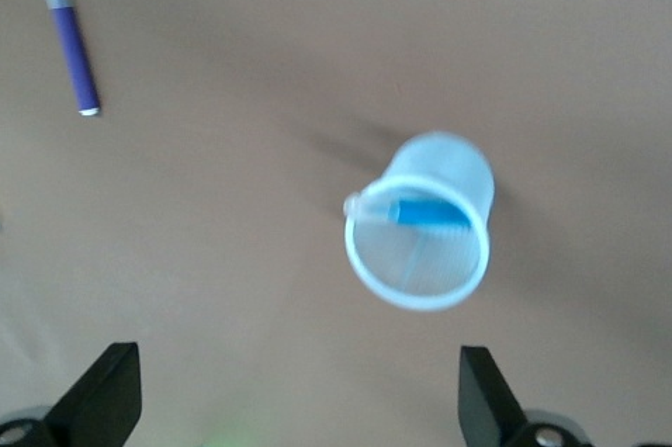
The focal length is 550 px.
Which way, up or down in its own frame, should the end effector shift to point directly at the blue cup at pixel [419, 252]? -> down
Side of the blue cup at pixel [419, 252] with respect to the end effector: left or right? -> right
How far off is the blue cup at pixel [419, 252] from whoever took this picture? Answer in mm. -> about 406 mm
